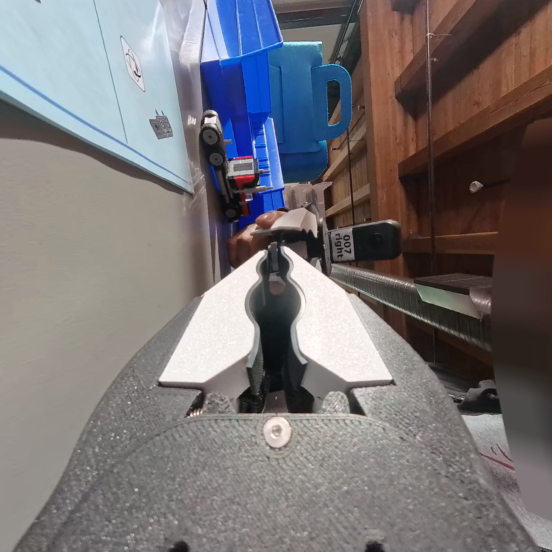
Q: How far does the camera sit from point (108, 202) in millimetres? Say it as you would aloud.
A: eighty-six millimetres
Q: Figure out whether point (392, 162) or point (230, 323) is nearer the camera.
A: point (230, 323)
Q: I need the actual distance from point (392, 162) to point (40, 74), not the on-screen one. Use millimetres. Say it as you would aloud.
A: four thousand five hundred ninety-six millimetres
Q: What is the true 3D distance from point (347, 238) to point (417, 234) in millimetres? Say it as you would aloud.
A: four thousand three hundred ninety-seven millimetres
